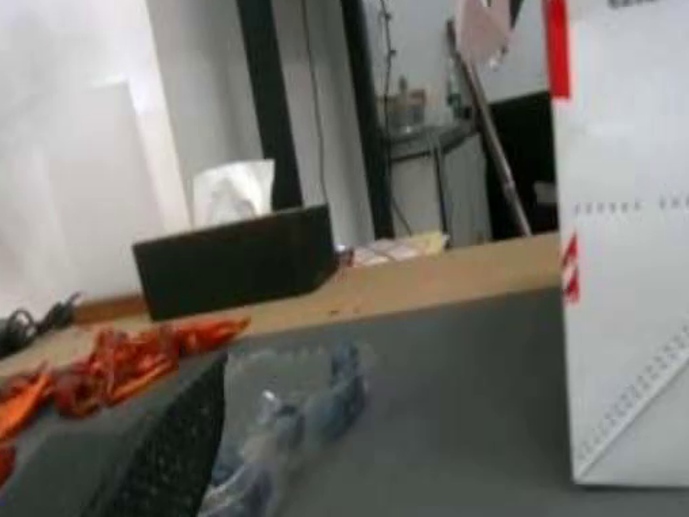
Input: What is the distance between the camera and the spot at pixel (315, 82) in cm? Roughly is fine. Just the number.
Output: 128
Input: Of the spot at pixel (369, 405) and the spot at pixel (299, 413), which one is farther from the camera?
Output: spot at pixel (369, 405)
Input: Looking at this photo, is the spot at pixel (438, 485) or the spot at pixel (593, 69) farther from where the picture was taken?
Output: spot at pixel (438, 485)
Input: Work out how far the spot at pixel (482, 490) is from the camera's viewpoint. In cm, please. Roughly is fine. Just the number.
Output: 31
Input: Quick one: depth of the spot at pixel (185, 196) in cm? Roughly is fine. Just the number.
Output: 98
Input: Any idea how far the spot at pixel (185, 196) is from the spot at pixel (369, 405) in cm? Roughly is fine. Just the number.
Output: 61
